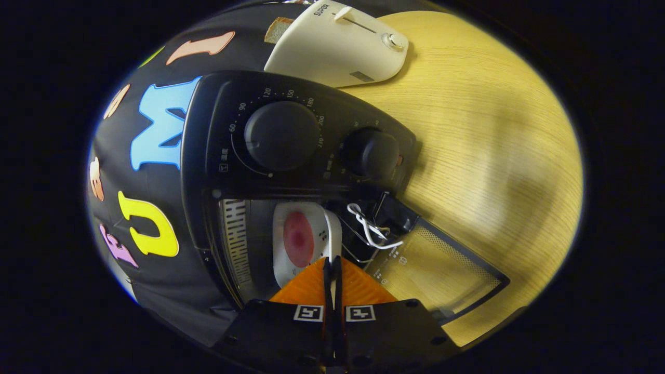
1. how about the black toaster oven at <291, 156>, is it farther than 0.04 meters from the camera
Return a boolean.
True
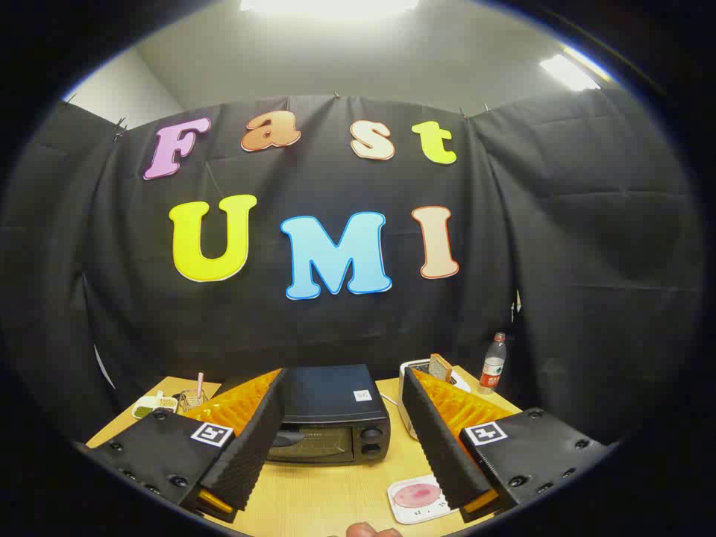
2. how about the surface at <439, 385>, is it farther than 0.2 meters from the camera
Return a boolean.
False
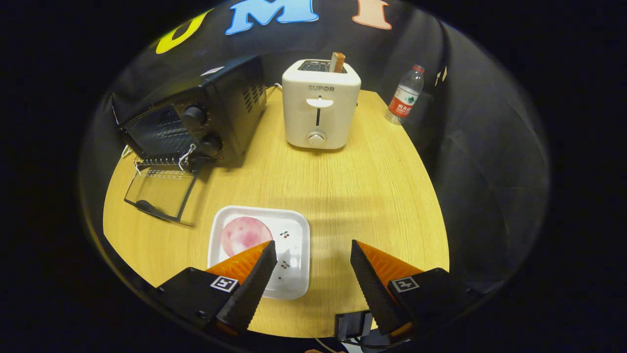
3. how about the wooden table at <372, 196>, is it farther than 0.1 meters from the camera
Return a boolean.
True
